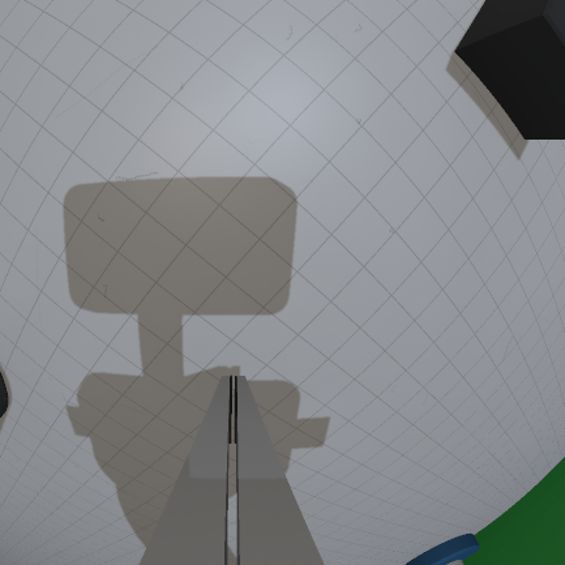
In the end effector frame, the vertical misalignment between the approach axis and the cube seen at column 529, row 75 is 11.6 cm up.
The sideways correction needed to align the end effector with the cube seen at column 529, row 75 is 9.5 cm to the right.
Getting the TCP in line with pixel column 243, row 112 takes 0.4 cm to the right and 9.2 cm up.
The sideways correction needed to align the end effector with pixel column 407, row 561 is 16.7 cm to the right.
